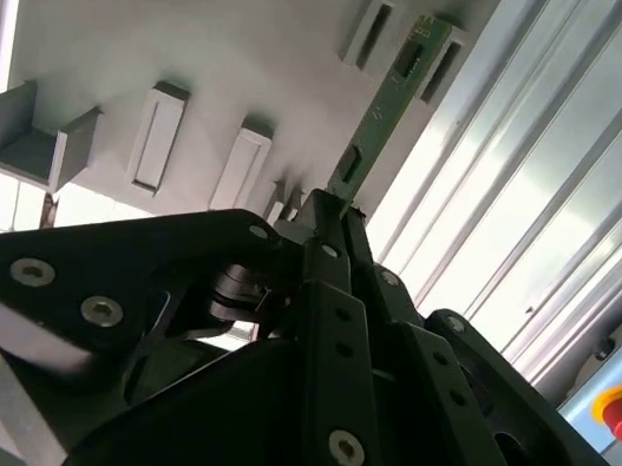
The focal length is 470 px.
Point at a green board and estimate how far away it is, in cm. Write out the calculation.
Pixel: (423, 47)
Edge pixels: (340, 198), (439, 20)
Apparent span = √((439 − 340)² + (198 − 20)²) = 204 px
Actual span ≈ 6.2 cm
Depth = focal length × actual span / apparent span = 470 × 6.2 / 204 = 14.3 cm
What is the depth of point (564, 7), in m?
0.228
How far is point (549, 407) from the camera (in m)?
0.099
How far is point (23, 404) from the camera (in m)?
0.066
